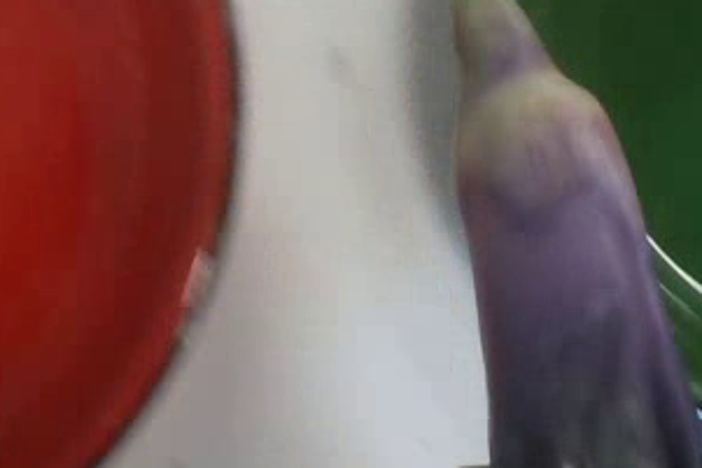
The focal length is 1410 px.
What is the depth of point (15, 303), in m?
0.344
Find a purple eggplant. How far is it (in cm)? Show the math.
Position in the image: (595, 424)
Opposite edges: (488, 381), (676, 358)
Span in pixels = √((676 − 488)² + (381 − 358)²) = 189 px
True span ≈ 2.1 cm
Depth = focal length × true span ÷ span in pixels = 1410 × 2.1 ÷ 189 = 15.7 cm
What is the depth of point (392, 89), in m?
0.357
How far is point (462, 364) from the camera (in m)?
0.350
